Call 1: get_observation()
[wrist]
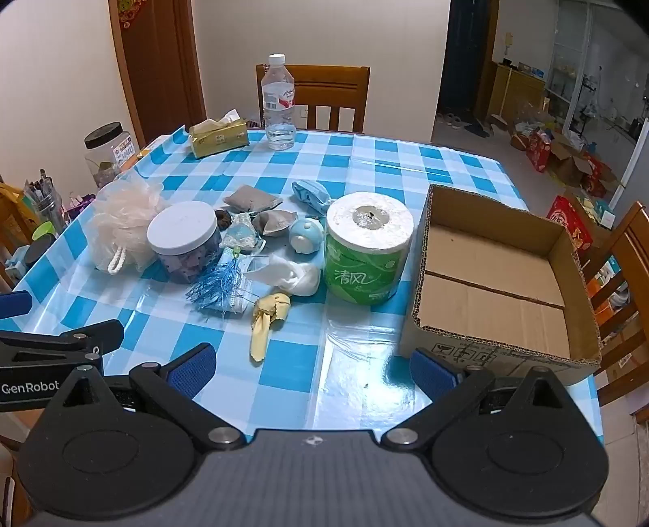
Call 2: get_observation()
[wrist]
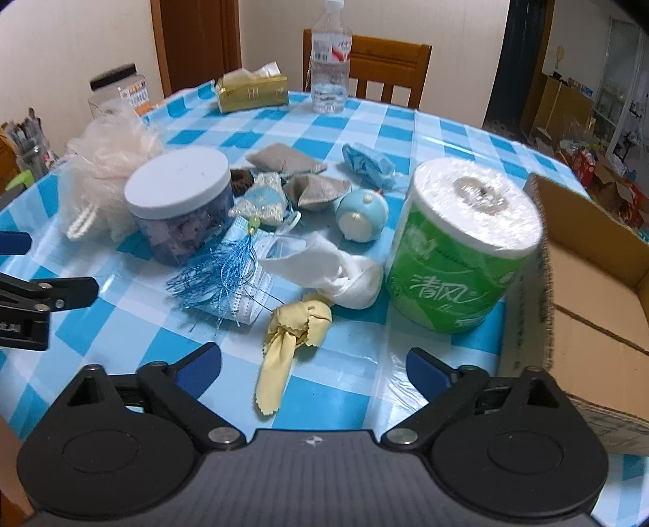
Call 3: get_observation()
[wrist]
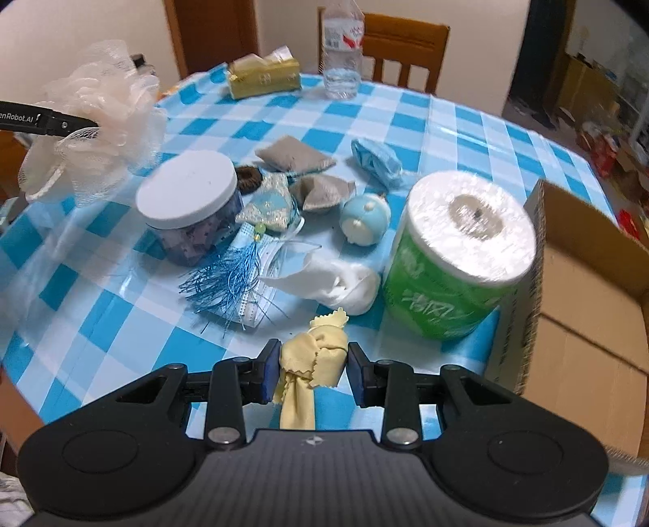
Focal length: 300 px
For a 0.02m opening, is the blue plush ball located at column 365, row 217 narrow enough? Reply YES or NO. NO
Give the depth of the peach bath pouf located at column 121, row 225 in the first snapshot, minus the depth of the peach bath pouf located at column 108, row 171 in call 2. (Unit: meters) 0.119m
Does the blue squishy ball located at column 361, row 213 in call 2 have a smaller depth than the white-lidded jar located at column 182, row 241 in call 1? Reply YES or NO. YES
